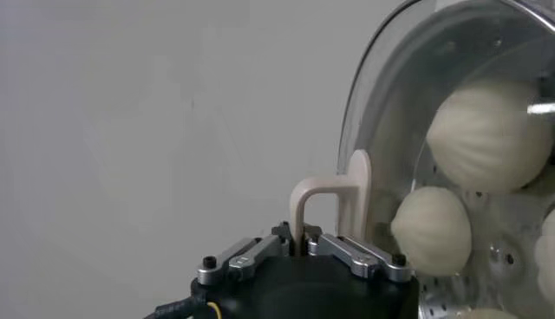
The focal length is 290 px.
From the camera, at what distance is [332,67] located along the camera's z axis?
49.5 cm

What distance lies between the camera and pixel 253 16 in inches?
19.06

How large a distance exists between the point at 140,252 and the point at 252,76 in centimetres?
37.9

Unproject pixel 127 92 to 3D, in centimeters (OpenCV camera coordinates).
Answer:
(-26.4, -12.6, 50.1)

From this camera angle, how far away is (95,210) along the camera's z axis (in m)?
0.521

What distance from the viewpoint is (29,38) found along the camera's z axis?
0.493 meters

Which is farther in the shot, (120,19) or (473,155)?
(120,19)

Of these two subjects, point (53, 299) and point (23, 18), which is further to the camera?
point (53, 299)

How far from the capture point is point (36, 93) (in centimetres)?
50.2

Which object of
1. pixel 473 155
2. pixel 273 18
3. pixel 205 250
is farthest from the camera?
pixel 205 250

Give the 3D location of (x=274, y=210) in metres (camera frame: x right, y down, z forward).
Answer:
(-0.006, 0.083, 0.518)

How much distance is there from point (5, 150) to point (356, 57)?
649mm

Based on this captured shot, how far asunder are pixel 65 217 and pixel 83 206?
4.0 cm

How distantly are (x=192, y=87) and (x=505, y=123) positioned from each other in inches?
17.74

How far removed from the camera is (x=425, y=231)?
0.229 m

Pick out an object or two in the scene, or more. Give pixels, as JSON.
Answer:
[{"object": "round glass lid", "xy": [391, 87]}]

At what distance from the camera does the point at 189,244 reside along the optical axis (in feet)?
1.709

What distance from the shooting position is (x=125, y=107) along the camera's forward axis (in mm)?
503
